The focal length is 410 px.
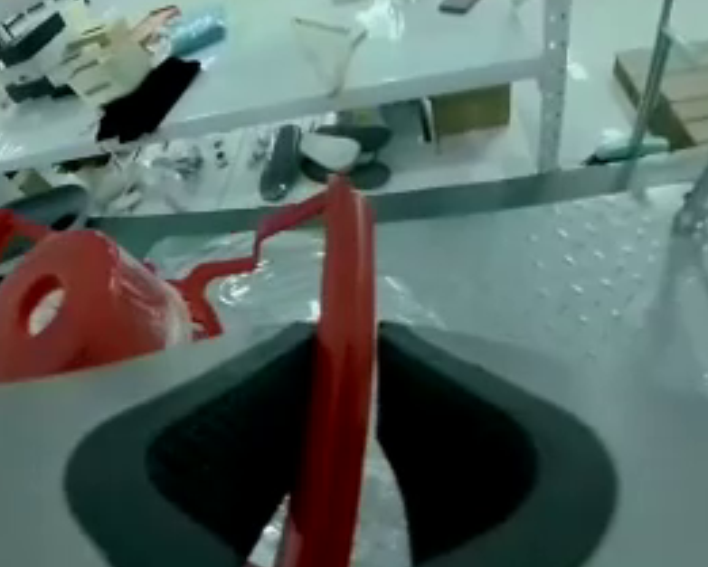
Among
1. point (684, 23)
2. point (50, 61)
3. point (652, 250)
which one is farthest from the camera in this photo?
point (684, 23)

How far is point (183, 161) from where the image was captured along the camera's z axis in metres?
1.319

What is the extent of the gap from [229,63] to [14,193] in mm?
1264

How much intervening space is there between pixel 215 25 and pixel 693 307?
4.209ft

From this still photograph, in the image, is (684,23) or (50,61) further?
(684,23)

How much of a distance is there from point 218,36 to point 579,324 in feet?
3.727

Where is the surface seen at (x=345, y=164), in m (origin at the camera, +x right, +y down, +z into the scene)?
(-0.022, -0.328, 1.112)

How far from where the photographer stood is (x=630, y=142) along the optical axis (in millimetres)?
823

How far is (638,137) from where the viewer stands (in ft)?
2.587

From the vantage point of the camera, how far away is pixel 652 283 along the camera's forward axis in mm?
562

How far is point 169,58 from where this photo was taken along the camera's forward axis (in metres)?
0.967

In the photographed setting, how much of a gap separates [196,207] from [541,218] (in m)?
1.056

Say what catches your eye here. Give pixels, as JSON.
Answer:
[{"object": "red handle", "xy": [335, 348]}]

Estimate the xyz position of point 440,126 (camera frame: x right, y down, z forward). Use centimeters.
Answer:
(26.4, -45.2, 113.3)

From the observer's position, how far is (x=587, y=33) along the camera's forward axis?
149.3 cm

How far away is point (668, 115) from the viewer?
3.307 feet

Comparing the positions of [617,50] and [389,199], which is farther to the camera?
[617,50]

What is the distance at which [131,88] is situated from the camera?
89.8 centimetres
